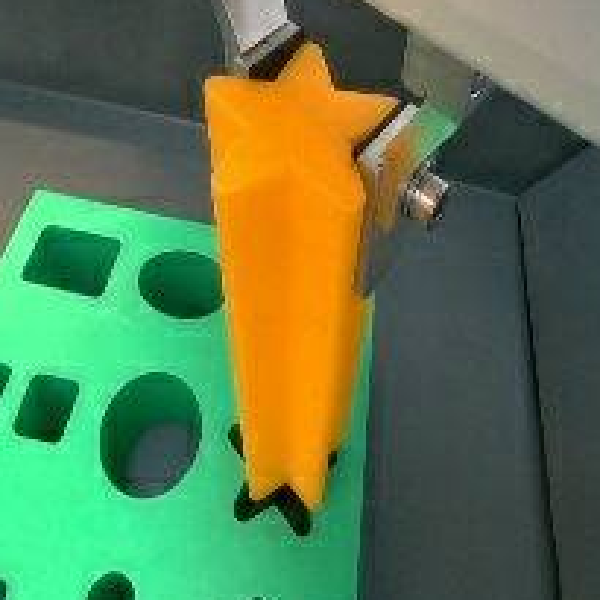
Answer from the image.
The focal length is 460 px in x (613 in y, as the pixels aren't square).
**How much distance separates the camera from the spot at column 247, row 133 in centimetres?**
11.8 cm

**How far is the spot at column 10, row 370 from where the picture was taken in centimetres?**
25.1 cm

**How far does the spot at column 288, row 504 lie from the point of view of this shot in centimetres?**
22.9 cm

